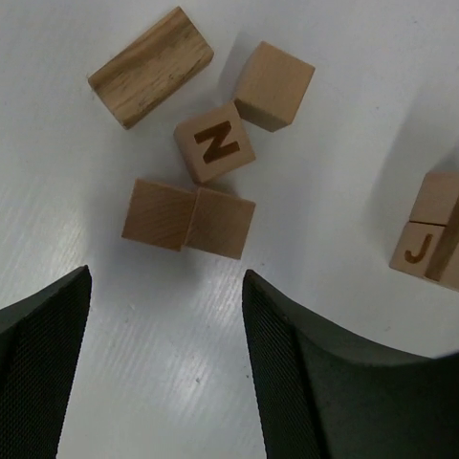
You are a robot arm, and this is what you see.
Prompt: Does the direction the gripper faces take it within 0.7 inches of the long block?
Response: no

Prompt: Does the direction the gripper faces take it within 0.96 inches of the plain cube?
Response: no

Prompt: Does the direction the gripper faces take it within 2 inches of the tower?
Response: no

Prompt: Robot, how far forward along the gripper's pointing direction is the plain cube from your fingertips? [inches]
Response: 3.4

